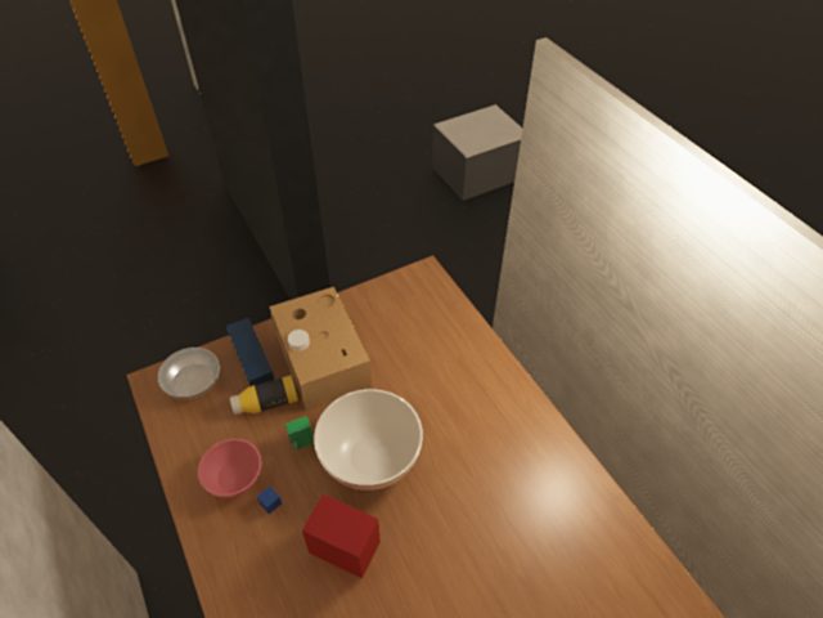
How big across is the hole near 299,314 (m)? 0.025 meters
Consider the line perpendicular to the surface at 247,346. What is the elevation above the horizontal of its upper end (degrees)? 90 deg
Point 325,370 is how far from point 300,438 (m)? 0.114 meters
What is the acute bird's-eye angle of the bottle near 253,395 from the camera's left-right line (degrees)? 20 deg
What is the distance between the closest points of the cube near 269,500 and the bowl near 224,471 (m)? 0.017 meters
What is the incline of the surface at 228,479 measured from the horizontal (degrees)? 0 deg
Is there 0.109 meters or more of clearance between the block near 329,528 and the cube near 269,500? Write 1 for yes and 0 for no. 0
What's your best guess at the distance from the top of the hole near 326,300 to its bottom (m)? 0.007 meters
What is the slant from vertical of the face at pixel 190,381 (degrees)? 90 deg
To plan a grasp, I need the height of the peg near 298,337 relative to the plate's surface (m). 0.014 meters
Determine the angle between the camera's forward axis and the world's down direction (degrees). 41 deg
